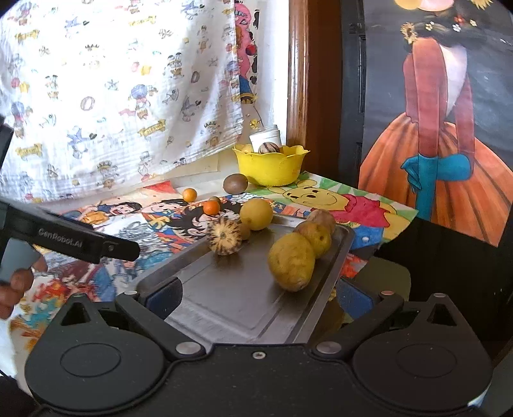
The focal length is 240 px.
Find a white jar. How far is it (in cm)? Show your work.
Position in the image: (269, 133)
Edge pixels: (250, 141), (280, 135)
Span in the image = sqrt((280 - 250)^2 + (141 - 135)^2) = 31 px
True span: about 7.9 cm
Depth = focal length * true span / span in the image = 240 * 7.9 / 31 = 61.2 cm
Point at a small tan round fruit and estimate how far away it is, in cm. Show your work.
Position in the image: (291, 258)
Edge pixels: (272, 273), (313, 251)
Span in the image = sqrt((313 - 272)^2 + (273 - 251)^2) = 47 px
True span: about 5.1 cm
Depth = focal length * true span / span in the image = 240 * 5.1 / 47 = 26.0 cm
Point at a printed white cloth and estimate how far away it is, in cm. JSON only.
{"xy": [116, 93], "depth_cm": 40.1}
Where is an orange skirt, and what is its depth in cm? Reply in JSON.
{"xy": [460, 209], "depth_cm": 57.7}
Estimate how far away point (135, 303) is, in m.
0.076
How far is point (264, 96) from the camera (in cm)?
72.2
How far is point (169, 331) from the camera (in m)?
0.062
